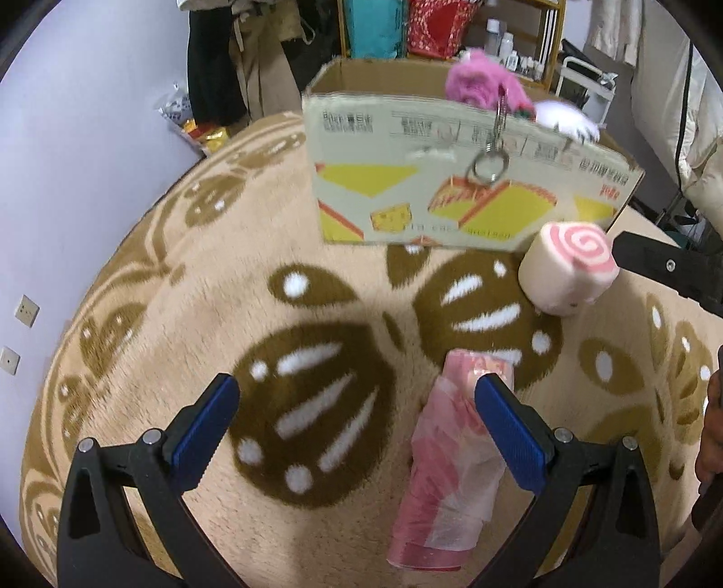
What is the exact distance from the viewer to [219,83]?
2.025 feet

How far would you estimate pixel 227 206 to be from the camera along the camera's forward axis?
250 mm

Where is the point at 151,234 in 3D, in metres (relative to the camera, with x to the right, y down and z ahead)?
(-0.241, -0.070, 0.257)

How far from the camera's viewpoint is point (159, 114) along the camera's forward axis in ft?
2.207

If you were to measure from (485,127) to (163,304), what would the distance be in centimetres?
26.3

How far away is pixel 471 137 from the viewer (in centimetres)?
12.2

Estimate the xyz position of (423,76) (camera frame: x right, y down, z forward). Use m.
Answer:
(0.062, -0.205, 0.197)

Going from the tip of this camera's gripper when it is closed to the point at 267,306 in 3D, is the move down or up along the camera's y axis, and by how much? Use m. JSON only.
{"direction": "up", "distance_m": 0.027}

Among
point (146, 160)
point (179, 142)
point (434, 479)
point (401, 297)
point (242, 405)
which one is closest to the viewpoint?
point (434, 479)

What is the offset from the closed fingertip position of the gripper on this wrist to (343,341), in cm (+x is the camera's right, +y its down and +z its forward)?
(-0.9, -0.5, 4.3)

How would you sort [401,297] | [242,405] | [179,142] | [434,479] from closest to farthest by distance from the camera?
[434,479], [242,405], [401,297], [179,142]

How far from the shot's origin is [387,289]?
191 millimetres

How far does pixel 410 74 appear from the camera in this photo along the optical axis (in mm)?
197

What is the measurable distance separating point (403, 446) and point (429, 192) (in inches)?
6.04

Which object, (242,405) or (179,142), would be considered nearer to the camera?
(242,405)

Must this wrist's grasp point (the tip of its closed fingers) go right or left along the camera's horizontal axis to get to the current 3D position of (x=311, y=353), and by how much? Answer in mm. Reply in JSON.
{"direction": "left", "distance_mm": 28}

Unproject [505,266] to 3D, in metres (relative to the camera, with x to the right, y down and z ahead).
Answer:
(0.116, -0.023, 0.197)

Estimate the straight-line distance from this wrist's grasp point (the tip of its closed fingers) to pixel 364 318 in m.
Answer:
0.054

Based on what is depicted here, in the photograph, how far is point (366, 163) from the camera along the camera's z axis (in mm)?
145

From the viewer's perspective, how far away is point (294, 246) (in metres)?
0.209

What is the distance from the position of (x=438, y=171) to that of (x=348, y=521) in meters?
0.210

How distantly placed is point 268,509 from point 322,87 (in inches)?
10.55

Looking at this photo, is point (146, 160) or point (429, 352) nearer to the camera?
point (429, 352)

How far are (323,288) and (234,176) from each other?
0.212m

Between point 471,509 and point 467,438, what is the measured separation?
0.139ft

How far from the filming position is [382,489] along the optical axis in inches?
5.22
